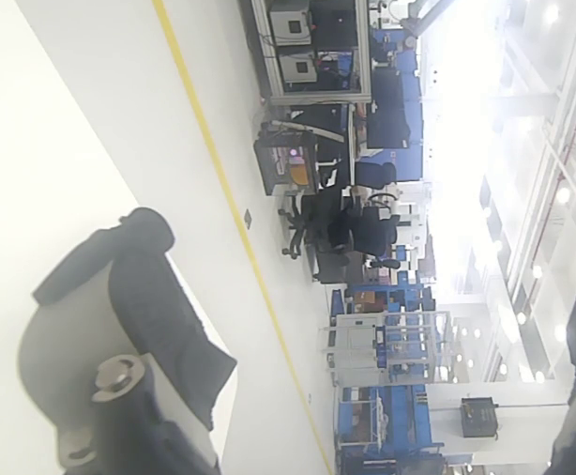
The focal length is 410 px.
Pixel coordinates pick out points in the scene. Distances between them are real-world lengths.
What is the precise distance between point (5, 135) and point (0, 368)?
20.7cm

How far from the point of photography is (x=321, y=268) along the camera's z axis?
472.8 centimetres

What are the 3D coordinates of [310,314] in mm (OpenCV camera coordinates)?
(337, 889, 4886)

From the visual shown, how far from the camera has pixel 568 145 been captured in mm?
5714

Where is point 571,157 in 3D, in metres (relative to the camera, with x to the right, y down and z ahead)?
(4.476, -1.270, 5.693)

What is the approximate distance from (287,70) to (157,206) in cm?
182.6

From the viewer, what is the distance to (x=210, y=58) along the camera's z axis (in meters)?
2.541

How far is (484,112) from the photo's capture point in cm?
619.3

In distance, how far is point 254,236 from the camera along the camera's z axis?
316.0 cm

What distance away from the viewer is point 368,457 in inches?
231.99

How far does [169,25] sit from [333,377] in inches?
194.15

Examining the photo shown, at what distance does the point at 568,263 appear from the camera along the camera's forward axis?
19.420 ft

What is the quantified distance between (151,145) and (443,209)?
18.403 ft

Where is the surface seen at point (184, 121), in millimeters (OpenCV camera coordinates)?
(-459, -570, 2260)

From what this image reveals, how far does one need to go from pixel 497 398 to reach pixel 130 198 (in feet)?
21.733

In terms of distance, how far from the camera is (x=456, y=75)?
241.56 inches

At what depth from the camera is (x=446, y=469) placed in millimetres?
5946

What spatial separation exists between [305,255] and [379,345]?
1908mm
